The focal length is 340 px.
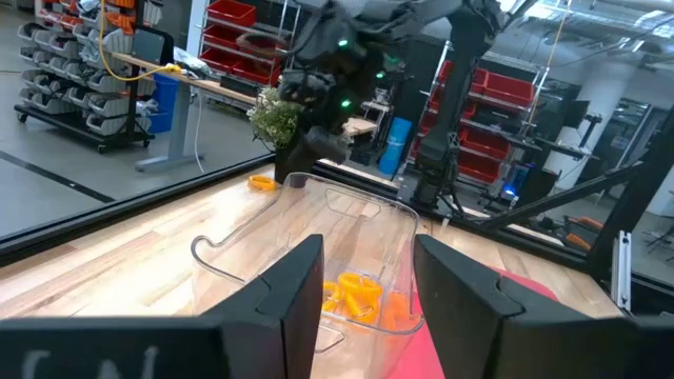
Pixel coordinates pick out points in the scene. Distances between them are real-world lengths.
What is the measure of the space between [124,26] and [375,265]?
105.47 inches

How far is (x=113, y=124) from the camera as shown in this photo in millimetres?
2595

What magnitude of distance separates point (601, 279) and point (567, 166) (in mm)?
3324

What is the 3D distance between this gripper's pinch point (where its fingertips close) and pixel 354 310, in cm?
29.1

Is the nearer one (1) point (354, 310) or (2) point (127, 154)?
(1) point (354, 310)

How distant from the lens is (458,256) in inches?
3.39

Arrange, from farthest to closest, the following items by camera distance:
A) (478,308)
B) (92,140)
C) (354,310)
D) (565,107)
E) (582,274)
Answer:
1. (565,107)
2. (92,140)
3. (582,274)
4. (354,310)
5. (478,308)

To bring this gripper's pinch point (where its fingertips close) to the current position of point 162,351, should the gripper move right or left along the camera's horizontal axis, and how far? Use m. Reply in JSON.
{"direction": "left", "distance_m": 0.028}

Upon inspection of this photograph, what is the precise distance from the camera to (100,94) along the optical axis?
2.518 metres

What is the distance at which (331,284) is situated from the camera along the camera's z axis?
41.7 cm

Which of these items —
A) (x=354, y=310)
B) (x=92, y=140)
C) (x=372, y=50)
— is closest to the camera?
(x=354, y=310)

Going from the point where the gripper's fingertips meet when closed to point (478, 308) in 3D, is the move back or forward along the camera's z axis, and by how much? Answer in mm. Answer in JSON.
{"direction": "back", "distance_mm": 44}

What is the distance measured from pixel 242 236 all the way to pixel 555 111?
3.828 metres

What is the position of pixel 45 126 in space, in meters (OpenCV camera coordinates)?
(-2.448, -0.543, 2.805)

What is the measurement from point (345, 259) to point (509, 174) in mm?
3522

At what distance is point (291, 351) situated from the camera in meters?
0.065

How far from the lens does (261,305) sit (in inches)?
2.48

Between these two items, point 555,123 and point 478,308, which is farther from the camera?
point 555,123

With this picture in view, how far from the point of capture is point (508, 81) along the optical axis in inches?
138.35

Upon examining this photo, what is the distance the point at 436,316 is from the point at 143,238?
40.6 cm

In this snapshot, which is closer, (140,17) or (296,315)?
(296,315)

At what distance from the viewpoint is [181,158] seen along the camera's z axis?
279.0 centimetres

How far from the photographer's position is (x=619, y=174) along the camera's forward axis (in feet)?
2.081

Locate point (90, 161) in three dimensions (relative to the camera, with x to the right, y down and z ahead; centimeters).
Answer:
(-182.8, -22.3, 246.9)

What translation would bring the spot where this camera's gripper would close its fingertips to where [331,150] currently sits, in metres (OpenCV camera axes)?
(-0.022, -0.075, 0.340)

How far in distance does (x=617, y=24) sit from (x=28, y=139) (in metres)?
5.826

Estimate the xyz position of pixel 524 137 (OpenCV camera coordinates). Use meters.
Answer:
(1.904, -0.564, 3.486)
